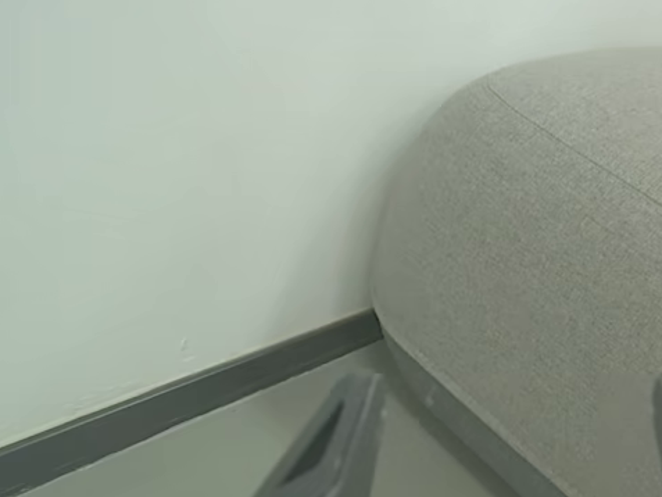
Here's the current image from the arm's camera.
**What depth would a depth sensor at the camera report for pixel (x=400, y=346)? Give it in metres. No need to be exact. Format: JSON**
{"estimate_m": 0.55}

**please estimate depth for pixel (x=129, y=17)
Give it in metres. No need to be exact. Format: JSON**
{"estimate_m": 0.42}

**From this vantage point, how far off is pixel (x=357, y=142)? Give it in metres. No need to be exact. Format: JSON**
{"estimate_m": 0.56}

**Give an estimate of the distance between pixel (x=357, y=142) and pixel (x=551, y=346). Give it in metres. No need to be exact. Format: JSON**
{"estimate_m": 0.23}

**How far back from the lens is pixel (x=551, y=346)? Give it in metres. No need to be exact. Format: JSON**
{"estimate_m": 0.43}

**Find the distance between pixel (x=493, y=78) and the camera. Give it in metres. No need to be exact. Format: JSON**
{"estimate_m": 0.50}

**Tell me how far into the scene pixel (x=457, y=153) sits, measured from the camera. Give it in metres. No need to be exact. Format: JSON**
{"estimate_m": 0.48}

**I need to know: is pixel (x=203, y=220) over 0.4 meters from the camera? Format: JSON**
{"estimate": true}

